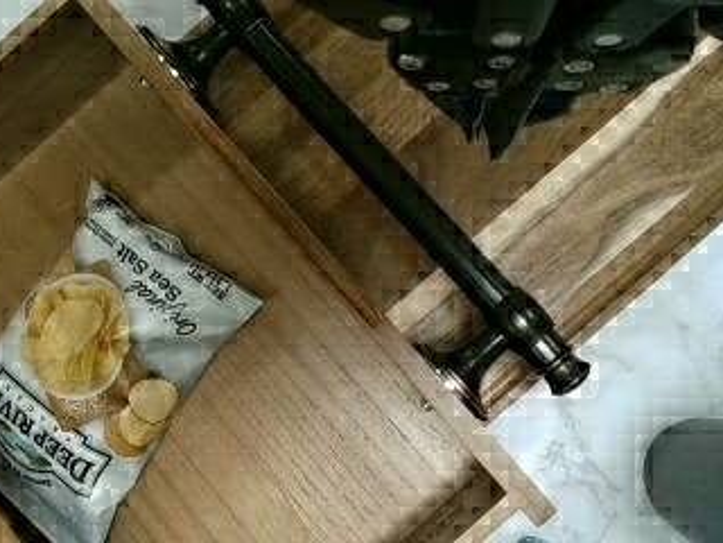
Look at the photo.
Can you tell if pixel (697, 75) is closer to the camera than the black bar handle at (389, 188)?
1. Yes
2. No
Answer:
2
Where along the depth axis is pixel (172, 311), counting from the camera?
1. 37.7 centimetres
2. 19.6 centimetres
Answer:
1
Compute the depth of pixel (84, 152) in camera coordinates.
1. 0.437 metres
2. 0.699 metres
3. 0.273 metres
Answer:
1
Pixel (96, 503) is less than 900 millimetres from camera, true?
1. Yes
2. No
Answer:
1
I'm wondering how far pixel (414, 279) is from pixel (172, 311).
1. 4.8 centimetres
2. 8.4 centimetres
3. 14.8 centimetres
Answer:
3
